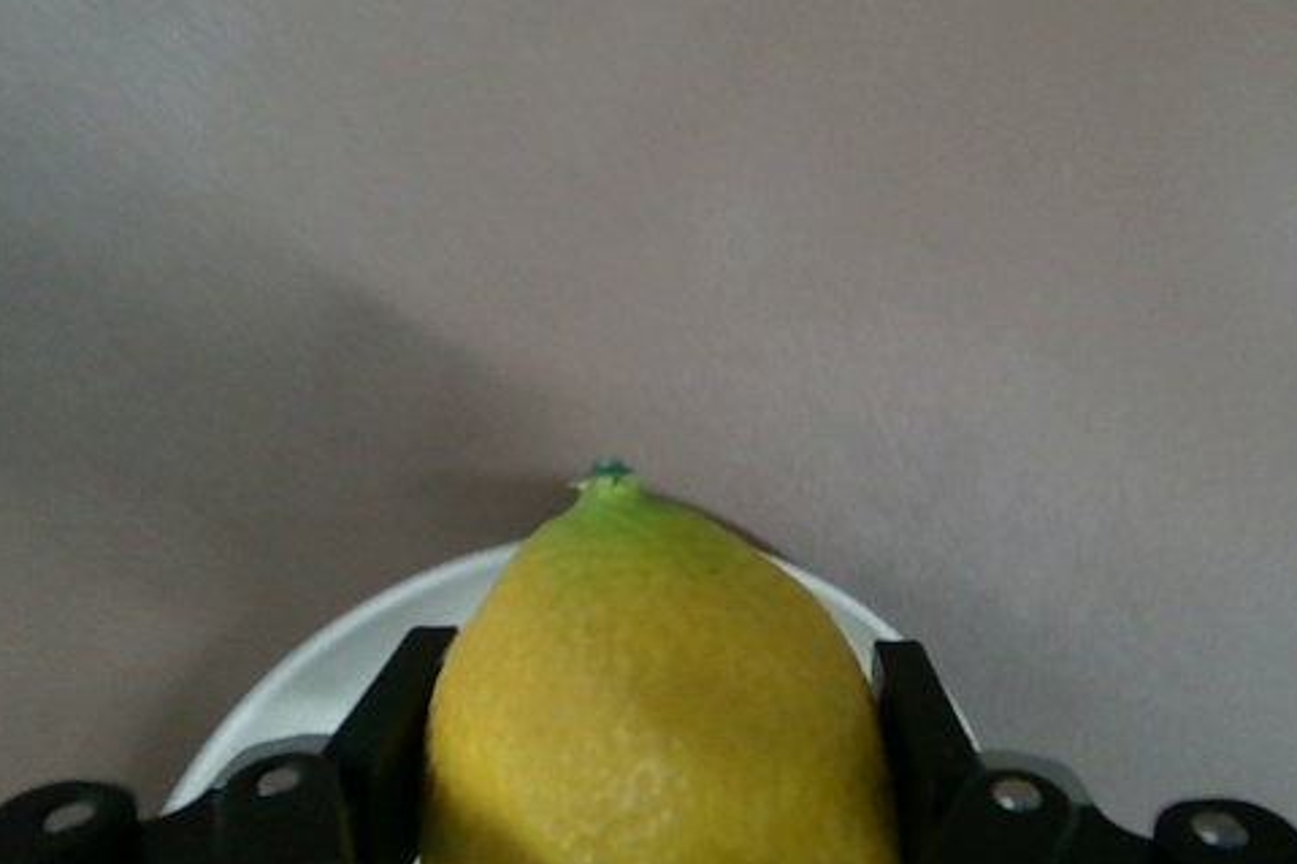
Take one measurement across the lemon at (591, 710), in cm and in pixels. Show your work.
True size ≈ 5.5 cm
Edges: (429, 710), (875, 710)
Size in the image = 875 - 429 = 446 px
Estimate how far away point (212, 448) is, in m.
0.23
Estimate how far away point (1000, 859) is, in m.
0.10
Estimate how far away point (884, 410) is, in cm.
26.8
